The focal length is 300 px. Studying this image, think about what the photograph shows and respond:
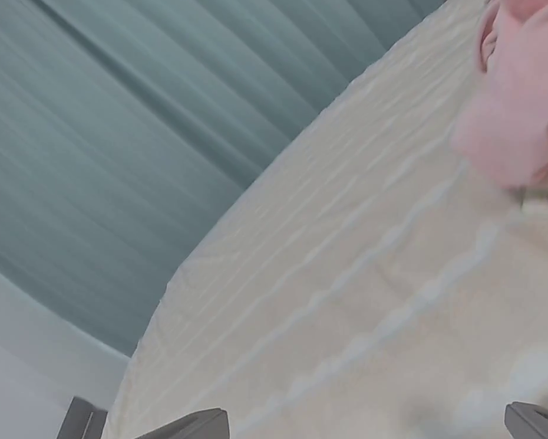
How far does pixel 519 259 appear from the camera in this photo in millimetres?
120

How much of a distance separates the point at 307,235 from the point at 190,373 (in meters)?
0.269

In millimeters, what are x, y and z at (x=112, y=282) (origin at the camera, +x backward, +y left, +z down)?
(-1905, 1046, 369)

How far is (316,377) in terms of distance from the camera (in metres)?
0.197

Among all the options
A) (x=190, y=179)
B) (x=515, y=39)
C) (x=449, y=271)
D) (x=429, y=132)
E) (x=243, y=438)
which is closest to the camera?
(x=515, y=39)

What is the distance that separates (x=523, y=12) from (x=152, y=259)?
1.908 metres

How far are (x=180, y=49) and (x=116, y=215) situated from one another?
3.001 feet

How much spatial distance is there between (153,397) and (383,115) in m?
0.635

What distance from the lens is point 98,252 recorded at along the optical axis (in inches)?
71.08

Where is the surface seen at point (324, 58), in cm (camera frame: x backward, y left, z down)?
(-124.9, -18.9, -69.7)

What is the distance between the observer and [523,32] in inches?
4.25

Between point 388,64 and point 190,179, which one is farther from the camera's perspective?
point 190,179

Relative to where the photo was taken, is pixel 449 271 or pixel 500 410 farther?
pixel 449 271

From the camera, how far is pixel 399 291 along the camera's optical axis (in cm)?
18.4

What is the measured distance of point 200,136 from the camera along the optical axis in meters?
1.452

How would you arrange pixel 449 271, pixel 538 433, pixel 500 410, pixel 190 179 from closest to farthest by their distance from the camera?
pixel 538 433, pixel 500 410, pixel 449 271, pixel 190 179

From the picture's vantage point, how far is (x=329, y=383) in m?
0.182

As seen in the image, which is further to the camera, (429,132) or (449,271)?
(429,132)

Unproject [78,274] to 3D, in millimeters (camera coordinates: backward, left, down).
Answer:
(-1900, 1294, 316)

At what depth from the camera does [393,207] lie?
257mm

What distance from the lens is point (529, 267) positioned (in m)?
0.113

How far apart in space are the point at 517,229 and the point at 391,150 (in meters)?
0.225

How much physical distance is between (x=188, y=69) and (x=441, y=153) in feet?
4.390
